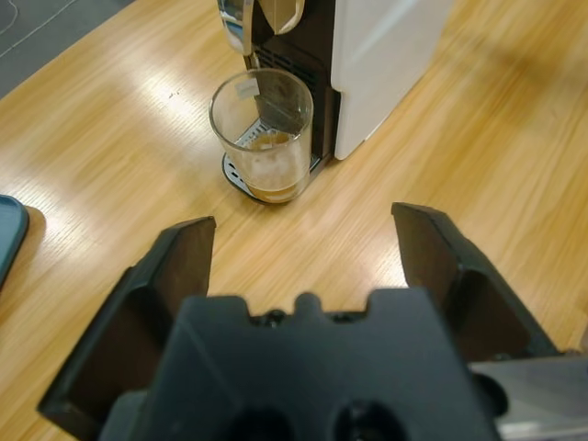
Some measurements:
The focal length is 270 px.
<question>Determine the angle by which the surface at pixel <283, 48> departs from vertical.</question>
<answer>4°</answer>
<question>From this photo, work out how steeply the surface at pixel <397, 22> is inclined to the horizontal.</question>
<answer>87°</answer>
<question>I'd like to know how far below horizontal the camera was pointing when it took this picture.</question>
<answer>67°</answer>
